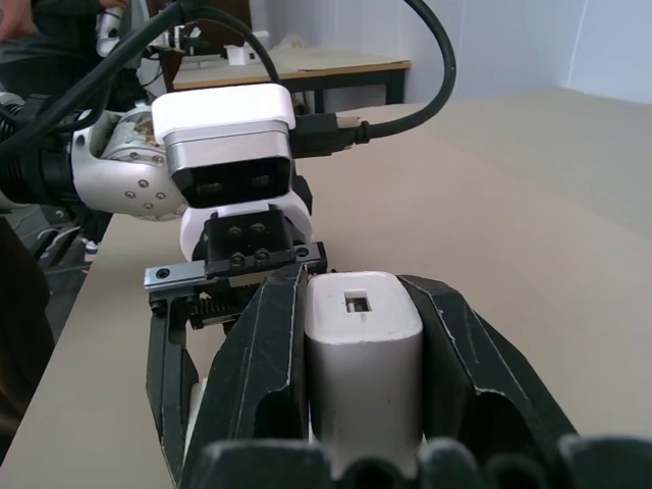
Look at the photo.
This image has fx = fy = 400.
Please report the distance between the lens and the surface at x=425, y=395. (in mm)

Estimated at 74 mm.

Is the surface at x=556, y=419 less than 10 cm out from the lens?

Yes.

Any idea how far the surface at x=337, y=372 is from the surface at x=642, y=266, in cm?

Close to 28.6 cm.

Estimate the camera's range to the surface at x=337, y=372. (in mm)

Looks like 71 mm.

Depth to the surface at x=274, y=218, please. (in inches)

7.1 in.

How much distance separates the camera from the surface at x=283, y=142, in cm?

Roughly 13.5 cm from the viewpoint.

